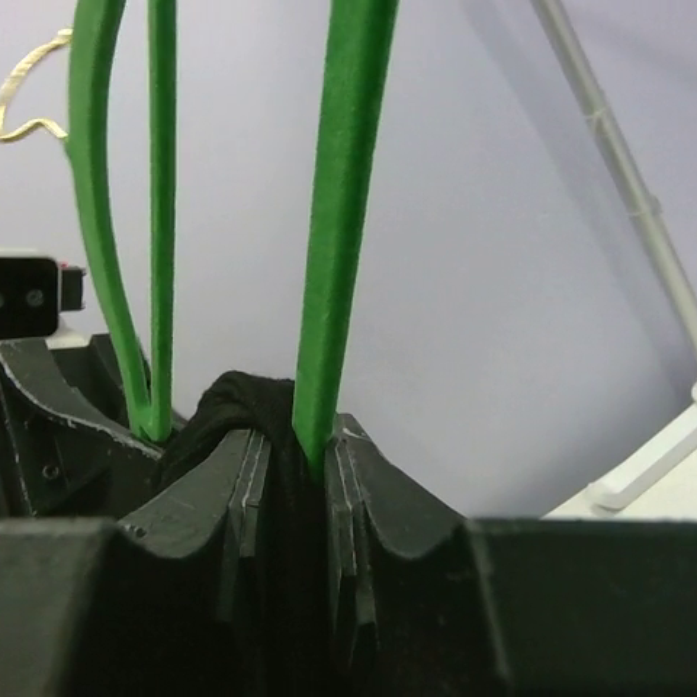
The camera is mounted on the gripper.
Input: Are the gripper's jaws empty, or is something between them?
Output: something is between them
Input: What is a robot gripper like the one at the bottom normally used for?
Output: grasping and holding objects
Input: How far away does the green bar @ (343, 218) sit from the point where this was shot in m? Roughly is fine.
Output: 0.09 m.
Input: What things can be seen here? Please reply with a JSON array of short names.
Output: ["black gripper jaws", "black cloth", "green bars", "cream ribbon-like strip", "black device", "pale pole", "plain pale wall"]
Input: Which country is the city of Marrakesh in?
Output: Marrakesh is in Morocco.
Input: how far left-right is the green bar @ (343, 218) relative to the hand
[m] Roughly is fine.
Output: Right: 0.01 m.
